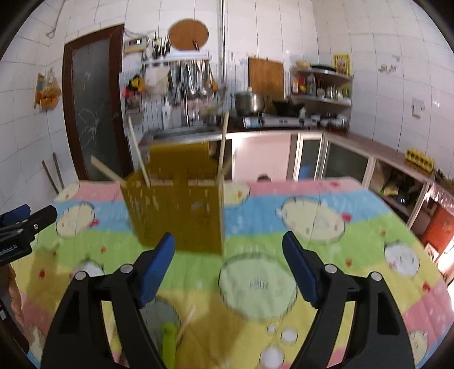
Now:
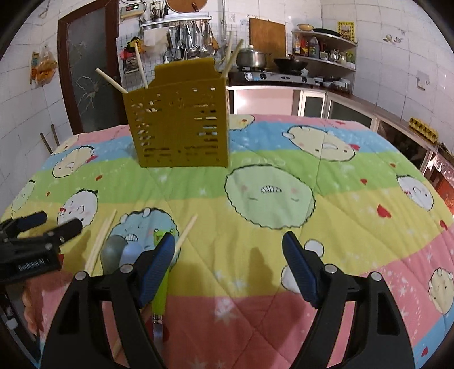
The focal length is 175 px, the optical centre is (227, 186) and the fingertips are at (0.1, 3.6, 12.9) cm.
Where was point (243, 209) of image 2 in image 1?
[233, 303]
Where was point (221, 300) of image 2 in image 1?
out of view
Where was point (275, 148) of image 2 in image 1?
[267, 232]
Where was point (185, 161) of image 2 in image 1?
[183, 247]
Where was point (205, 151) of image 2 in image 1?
[201, 241]
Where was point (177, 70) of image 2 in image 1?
[173, 154]
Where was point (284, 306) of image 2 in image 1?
out of view
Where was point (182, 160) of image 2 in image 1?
[181, 247]
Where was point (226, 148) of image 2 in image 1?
[221, 236]
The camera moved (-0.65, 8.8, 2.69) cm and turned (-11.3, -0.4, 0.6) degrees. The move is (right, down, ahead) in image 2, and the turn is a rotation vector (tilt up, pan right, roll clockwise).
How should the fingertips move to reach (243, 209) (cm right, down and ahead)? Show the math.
Same point in image 1: (233, 303)
Lens distortion: too large to triangulate
Estimated depth ≈ 19.2 cm
Right of the camera = (x - centre x) × depth / focal length = (243 - 227) × 19.2 / 175 = 1.8 cm
Down from the camera = (y - centre y) × depth / focal length = (209 - 186) × 19.2 / 175 = 2.5 cm
Offset = (right, down, depth) - fingertips = (1.8, 2.5, 19.2) - (0.1, 3.6, 12.9) = (1.7, -1.1, 6.3) cm
Is that point where the fingertips would close? no
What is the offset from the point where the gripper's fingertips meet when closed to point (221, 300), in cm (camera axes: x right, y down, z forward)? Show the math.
Same point in image 1: out of view, so can't triangulate
Estimated depth ≈ 11.8 cm
Right of the camera ≈ -0.5 cm
Down from the camera ≈ 9.1 cm
Offset = (right, down, depth) - fingertips = (-0.5, 9.1, 11.8) - (0.1, 3.6, 12.9) = (-0.6, 5.5, -1.1) cm
Is that point where the fingertips would close? no
